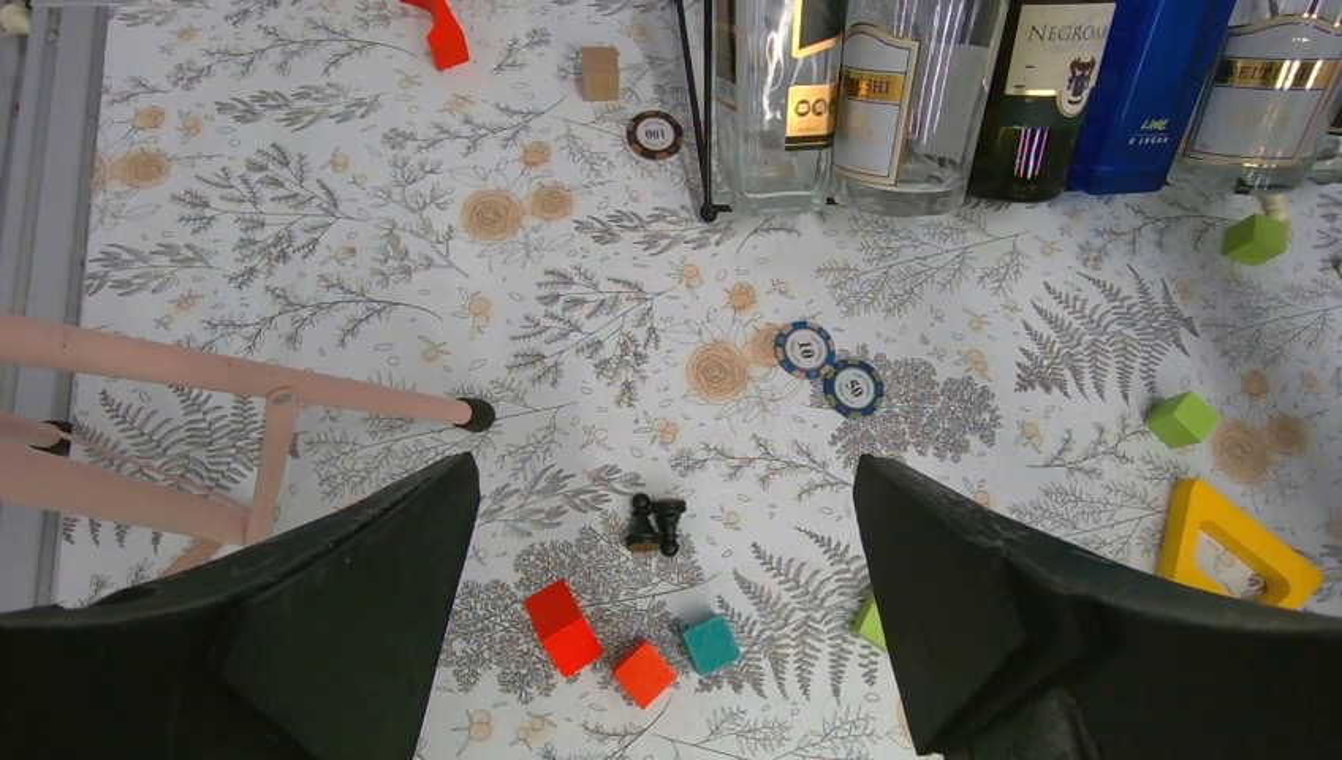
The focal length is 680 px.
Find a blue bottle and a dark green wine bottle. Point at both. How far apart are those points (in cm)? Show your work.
Blue bottle: at (1167, 32), depth ≈ 41.6 cm
Dark green wine bottle: at (1054, 35), depth ≈ 39.7 cm
Gap in the image plane ≈ 8.1 cm
Depth gap = 41.6 − 39.7 = 1.9 cm
Total distance = √(gap in the image plane² + depth gap²) = √(8.1² + 1.9²) = 8.3 cm
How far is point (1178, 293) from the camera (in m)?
0.496
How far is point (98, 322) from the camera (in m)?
0.404
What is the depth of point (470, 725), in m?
0.364
